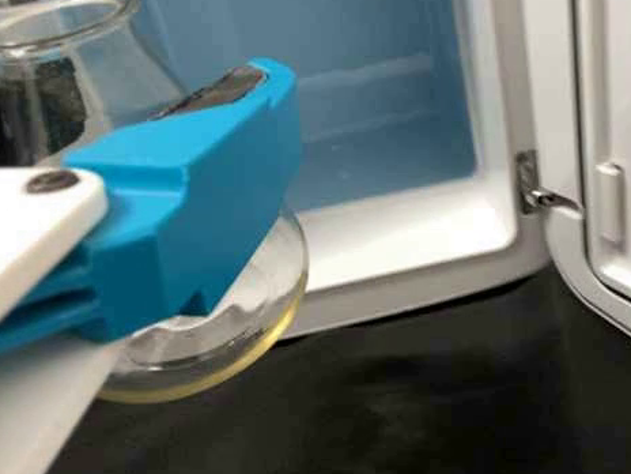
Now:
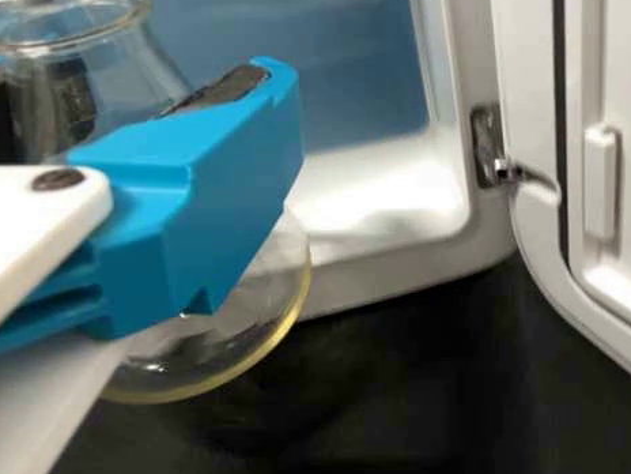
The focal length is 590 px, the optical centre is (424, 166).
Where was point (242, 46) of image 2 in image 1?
[331, 111]
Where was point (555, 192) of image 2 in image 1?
[579, 211]
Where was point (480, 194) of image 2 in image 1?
[523, 218]
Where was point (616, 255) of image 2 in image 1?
[624, 252]
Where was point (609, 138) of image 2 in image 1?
[614, 170]
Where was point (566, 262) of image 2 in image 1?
[588, 262]
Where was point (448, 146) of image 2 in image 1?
[495, 184]
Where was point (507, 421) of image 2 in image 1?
[550, 377]
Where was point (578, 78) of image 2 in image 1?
[592, 130]
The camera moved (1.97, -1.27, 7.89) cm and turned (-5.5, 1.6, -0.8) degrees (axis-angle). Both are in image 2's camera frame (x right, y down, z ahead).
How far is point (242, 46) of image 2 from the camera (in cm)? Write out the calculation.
In image 1: (331, 111)
Lens distortion: small
With the camera's turn undone = (331, 111) rotated by (5.5, -1.6, 0.8) degrees = (314, 51)
Parallax in x = 314 − 242 = 72 px
Pixels from centre = 314 − 424 = -110 px
Depth = (focal length × move right − pixels from centre × move ahead) / parallax = (590 × 1.97 − (-110) × 7.89) / 72 = (1162.3 − (-867.9)) / 72 = 2030.2 / 72 = 28.2 cm
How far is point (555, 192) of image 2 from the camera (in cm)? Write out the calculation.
In image 1: (579, 211)
Lens distortion: small
With the camera's turn undone = (579, 211) rotated by (5.5, -1.6, 0.8) degrees = (561, 156)
Parallax in y = 156 − 192 = -36 px
Pixels from centre = 156 − 166 = -10 px
Depth = (focal length × move down − pixels from centre × move ahead) / parallax = (590 × (-1.27) − (-10) × 7.89) / (-36) = (-749.3 − (-78.9)) / (-36) = -670.4 / (-36) = 18.6 cm
